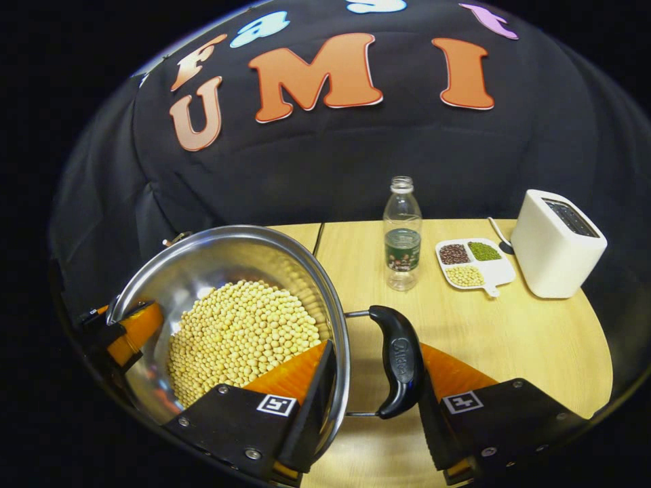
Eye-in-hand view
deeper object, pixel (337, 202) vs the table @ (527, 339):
pixel (337, 202)
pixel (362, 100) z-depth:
44.2 centimetres
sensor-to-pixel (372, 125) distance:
48.5 centimetres
